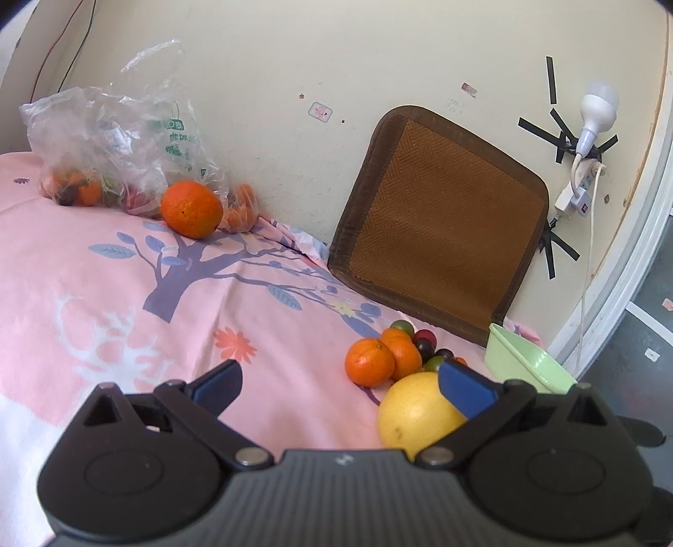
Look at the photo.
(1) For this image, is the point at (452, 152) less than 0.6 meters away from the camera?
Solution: yep
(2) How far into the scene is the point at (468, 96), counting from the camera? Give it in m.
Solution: The camera is separated from the point at (468, 96) by 0.438 meters.
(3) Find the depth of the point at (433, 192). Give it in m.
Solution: The point at (433, 192) has a depth from the camera of 0.497 meters.
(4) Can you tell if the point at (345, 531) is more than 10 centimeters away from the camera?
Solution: nope
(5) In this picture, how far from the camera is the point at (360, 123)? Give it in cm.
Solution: The point at (360, 123) has a depth from the camera of 44.8 centimeters.
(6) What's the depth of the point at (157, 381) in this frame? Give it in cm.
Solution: From the lens, the point at (157, 381) is about 14.3 centimeters away.
